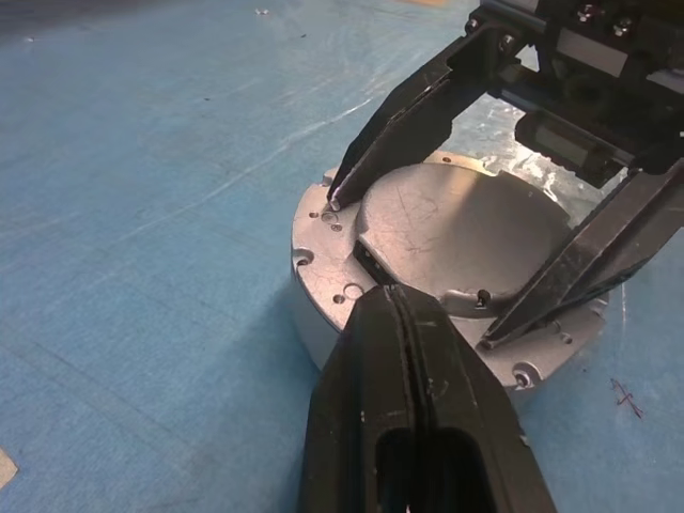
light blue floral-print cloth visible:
No.
the spot at pixel (x=215, y=68) distance to camera:
30.5 centimeters.
closer: the motor housing seen at (x=459, y=235) or the spot at pixel (x=157, y=176):
The motor housing seen at (x=459, y=235).
the spot at pixel (x=497, y=368) distance from the spot at pixel (x=434, y=87):
8.4 centimeters.
